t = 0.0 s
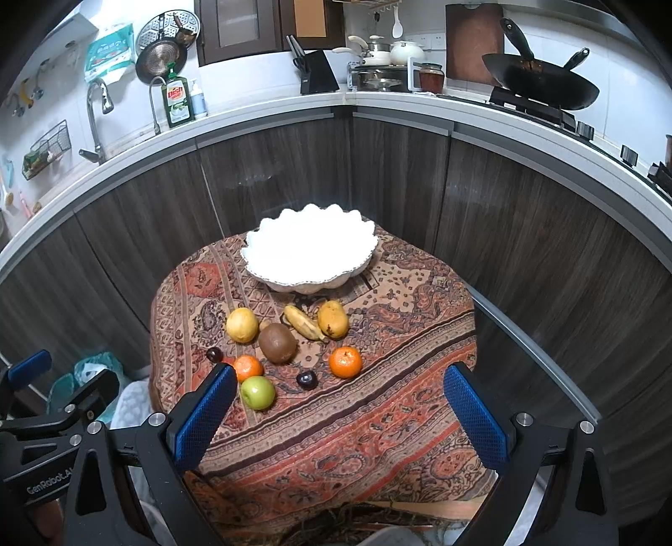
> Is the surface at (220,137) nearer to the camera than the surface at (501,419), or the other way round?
the surface at (501,419)
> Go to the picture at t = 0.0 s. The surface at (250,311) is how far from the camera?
~421 millimetres
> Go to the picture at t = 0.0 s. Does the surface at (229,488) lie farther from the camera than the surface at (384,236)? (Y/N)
N
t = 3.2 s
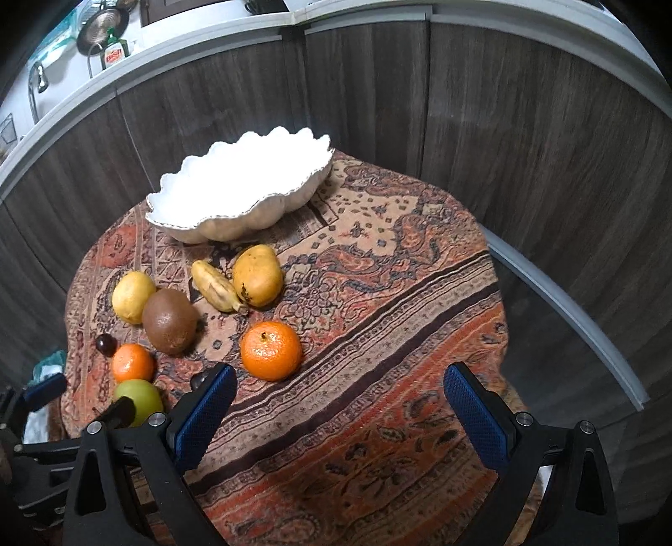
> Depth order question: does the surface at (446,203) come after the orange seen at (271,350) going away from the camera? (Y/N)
Y
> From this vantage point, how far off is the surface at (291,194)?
~266 millimetres
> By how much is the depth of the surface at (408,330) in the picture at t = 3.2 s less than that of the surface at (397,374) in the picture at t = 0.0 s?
152 millimetres
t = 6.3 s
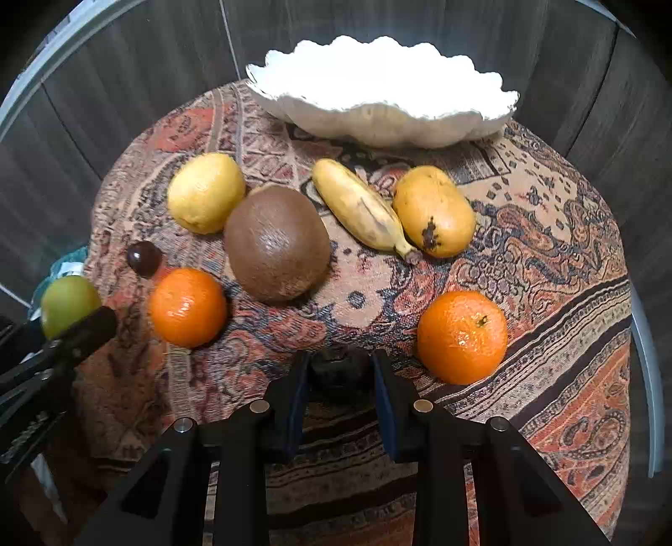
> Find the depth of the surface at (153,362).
~132 millimetres
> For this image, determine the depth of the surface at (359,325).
~141 millimetres
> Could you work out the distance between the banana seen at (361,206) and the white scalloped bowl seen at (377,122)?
~64 millimetres
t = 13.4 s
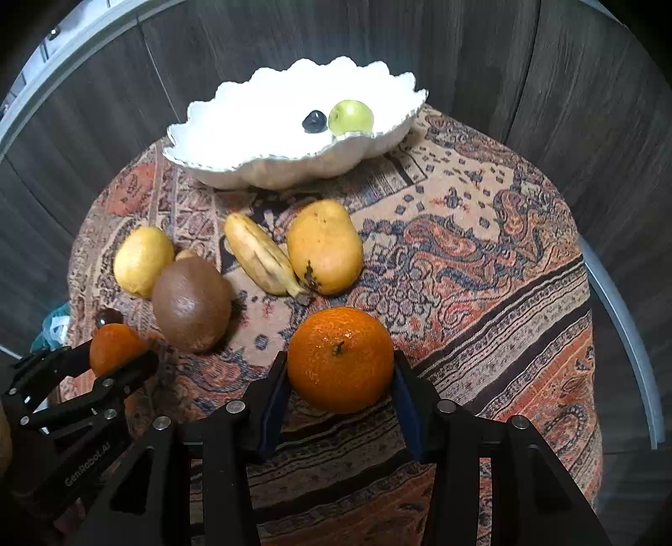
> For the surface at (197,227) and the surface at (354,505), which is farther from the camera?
the surface at (197,227)
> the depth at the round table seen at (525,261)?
~174 millimetres
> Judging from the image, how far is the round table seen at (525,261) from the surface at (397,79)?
~251 millimetres
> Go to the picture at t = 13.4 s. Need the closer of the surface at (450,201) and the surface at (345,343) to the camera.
the surface at (345,343)
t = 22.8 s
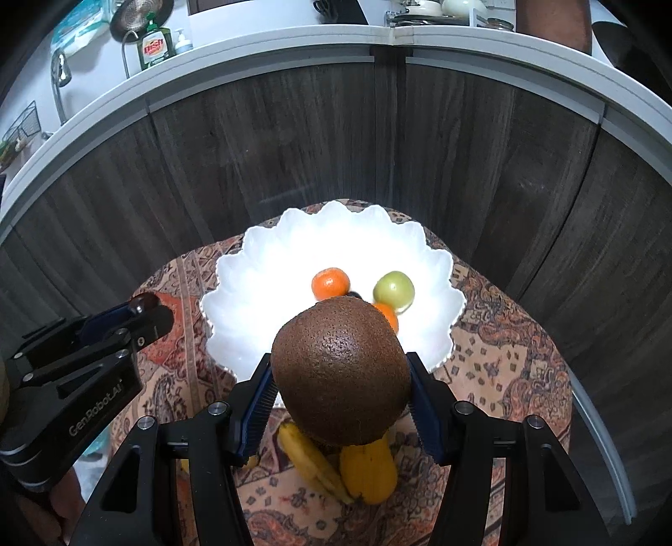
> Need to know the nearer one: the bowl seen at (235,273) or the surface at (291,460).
the surface at (291,460)
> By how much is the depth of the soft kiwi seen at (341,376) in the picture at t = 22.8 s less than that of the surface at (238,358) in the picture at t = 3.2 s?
124 millimetres
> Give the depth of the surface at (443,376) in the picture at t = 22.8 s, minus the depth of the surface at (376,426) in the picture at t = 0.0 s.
-60 millimetres
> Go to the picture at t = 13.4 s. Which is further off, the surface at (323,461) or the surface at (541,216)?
the surface at (541,216)
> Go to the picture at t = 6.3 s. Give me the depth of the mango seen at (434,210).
~132 millimetres
